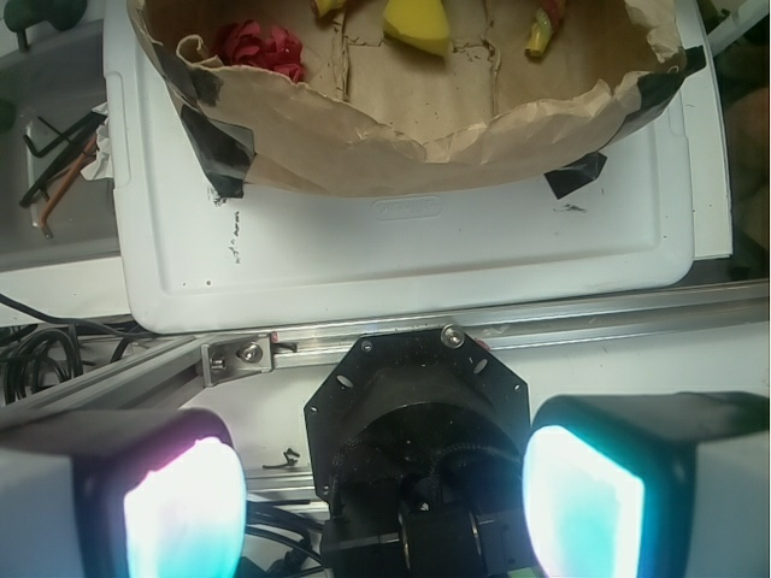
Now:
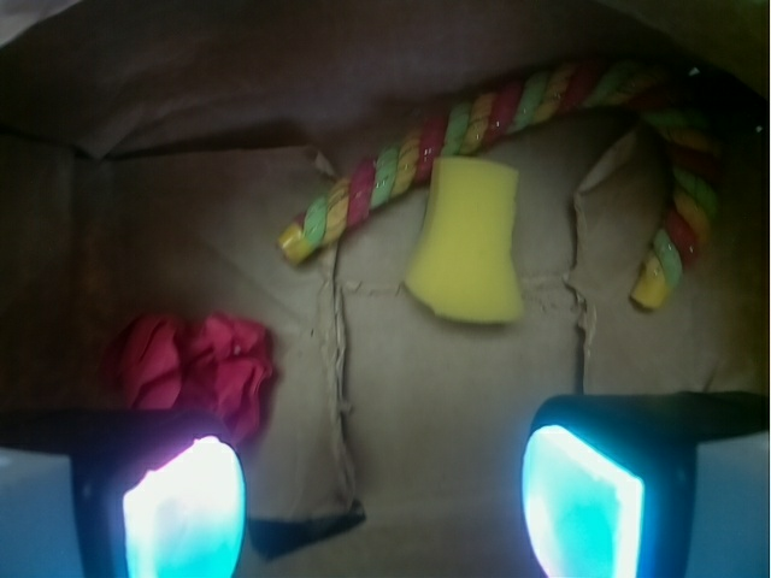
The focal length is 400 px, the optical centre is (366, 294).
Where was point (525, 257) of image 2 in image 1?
[458, 26]
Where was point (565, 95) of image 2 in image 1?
out of view
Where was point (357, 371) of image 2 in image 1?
[354, 87]
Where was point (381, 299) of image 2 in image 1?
[370, 47]
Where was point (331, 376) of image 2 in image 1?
[339, 88]
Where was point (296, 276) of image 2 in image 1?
[321, 32]
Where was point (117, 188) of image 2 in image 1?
out of view
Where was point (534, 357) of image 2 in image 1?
[464, 86]
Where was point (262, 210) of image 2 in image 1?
out of view
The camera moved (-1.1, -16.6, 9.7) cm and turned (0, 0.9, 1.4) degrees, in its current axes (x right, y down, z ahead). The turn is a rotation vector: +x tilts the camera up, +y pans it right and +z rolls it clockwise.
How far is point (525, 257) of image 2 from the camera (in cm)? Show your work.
Same point in image 1: (458, 26)
Lens distortion: too large to triangulate
Depth ≈ 16.0 cm
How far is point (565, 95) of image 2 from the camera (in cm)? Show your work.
Same point in image 1: out of view, so can't triangulate
Depth ≈ 13.3 cm
